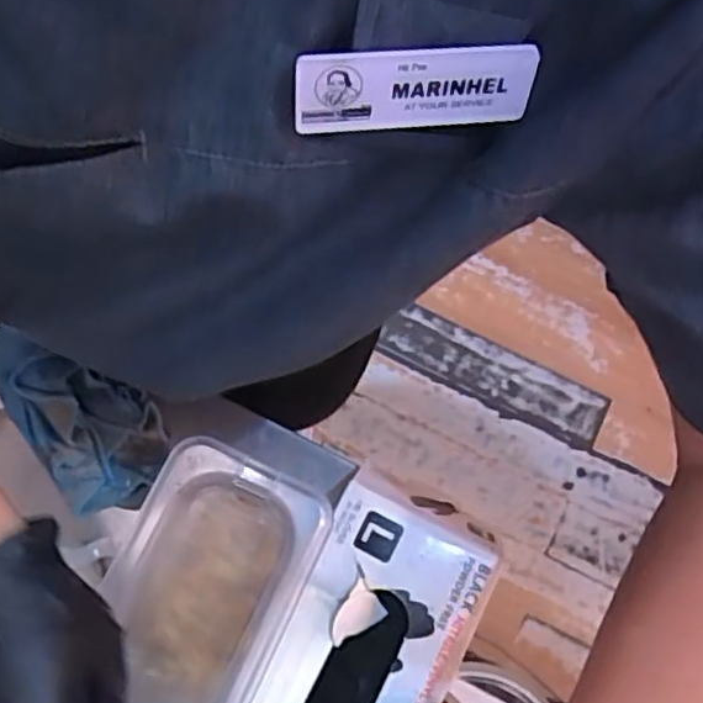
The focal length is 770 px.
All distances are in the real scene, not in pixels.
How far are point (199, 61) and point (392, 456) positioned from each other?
1112mm

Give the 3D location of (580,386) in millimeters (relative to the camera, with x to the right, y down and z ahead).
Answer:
(404, 62, 1355)

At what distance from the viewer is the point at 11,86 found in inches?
8.77

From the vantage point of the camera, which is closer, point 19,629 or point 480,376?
point 19,629

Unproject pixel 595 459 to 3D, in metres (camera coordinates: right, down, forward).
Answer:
(0.417, 0.185, 1.315)

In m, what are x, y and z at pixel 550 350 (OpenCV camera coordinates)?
(0.353, -0.001, 1.361)

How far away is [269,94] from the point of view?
0.24 metres

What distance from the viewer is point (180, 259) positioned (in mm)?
317

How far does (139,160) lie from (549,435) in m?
1.17

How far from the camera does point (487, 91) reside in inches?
9.52

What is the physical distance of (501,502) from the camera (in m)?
1.30

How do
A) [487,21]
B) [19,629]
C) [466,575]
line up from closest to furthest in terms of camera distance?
[487,21] → [19,629] → [466,575]

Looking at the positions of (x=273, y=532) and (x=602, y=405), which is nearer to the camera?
(x=273, y=532)

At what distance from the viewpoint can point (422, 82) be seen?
0.23 meters

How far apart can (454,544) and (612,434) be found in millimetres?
936

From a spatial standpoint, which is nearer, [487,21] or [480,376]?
[487,21]

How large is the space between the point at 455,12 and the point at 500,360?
3.822 feet

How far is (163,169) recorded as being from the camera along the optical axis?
0.26 metres

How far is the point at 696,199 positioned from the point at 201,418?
0.40m

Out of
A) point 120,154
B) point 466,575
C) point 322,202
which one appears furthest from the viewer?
point 466,575

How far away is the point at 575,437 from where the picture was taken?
4.344ft

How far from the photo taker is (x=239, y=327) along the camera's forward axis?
0.34 meters
